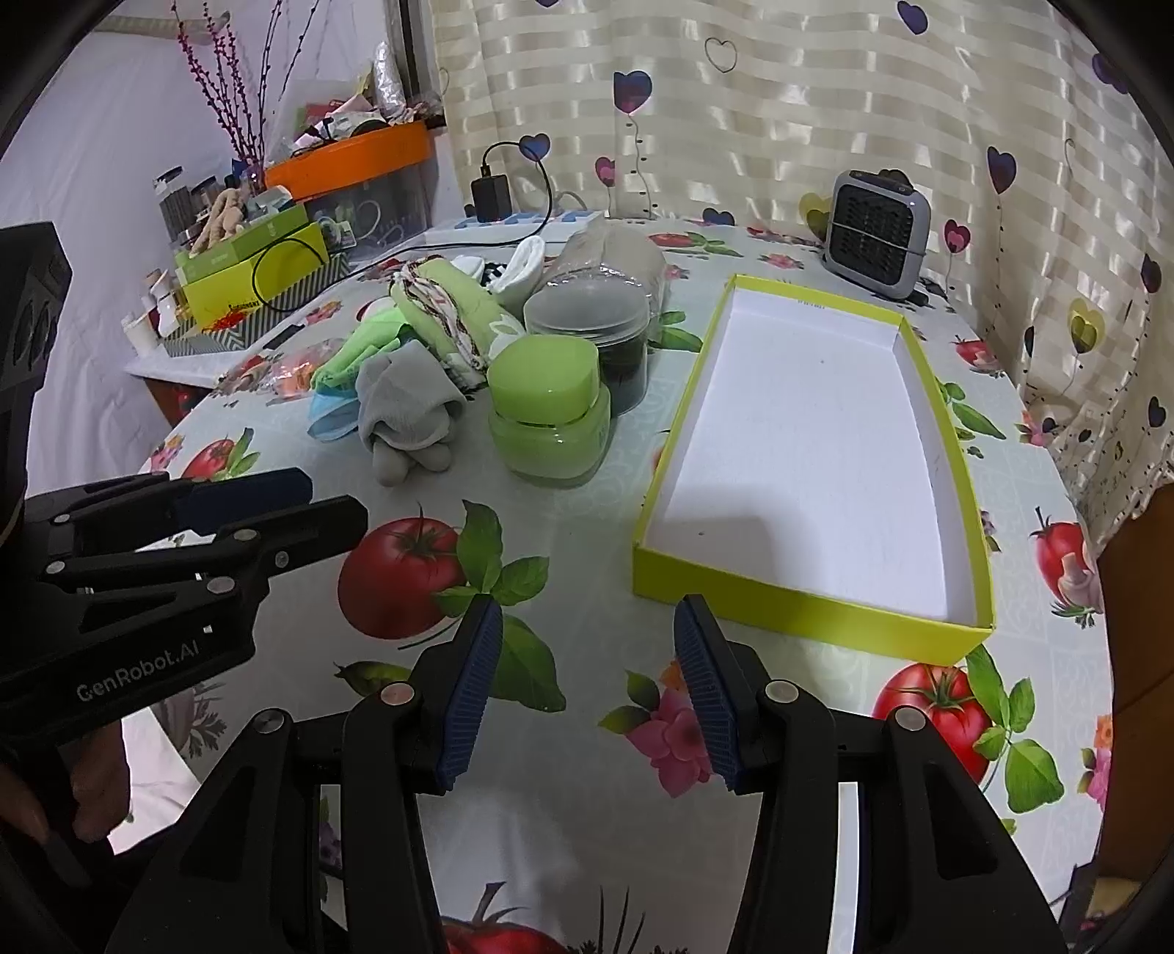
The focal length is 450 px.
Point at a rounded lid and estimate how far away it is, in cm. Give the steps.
Position in the image: (544, 379)
Endpoints: (487, 380), (599, 380)
Size in the image = 599 - 487 = 112 px
True size ≈ 4.9 cm
Distance = focal length · true size / size in the image = 450 · 4.9 / 112 = 19.7 cm
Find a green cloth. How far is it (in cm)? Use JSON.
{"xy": [376, 336], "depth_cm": 25.7}
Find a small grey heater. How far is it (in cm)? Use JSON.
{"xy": [878, 223], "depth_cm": 33.7}
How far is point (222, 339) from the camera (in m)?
0.428
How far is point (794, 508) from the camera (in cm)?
20.2
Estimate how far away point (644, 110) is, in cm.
43.1
